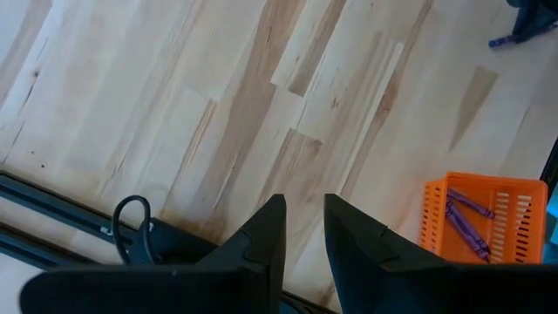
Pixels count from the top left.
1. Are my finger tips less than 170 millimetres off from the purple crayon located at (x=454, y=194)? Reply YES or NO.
NO
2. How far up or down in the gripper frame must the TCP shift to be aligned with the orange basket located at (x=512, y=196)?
down by 96 millimetres
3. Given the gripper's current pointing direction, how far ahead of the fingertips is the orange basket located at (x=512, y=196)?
about 195 millimetres
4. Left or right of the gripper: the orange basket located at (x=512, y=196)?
right
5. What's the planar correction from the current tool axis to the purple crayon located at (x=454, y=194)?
right by 200 millimetres, then down by 102 millimetres
